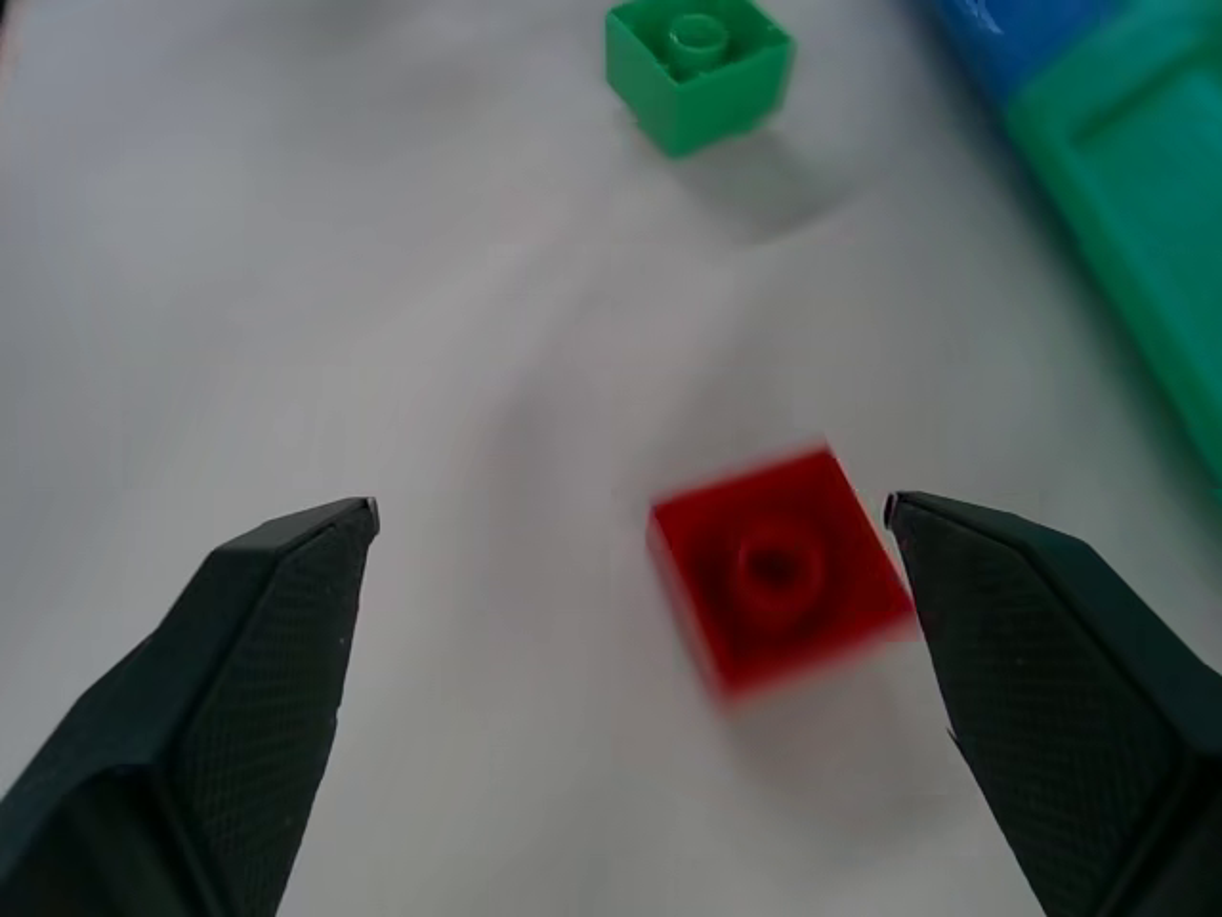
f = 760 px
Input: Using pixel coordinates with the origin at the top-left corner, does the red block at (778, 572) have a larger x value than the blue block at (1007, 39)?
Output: no
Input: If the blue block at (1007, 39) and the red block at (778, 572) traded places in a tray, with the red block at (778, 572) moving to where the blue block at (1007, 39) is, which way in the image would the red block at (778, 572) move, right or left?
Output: right
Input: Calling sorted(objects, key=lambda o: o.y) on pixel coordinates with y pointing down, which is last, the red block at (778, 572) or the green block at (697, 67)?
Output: the red block
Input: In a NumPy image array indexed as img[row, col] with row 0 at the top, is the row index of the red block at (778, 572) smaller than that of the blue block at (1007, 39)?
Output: no
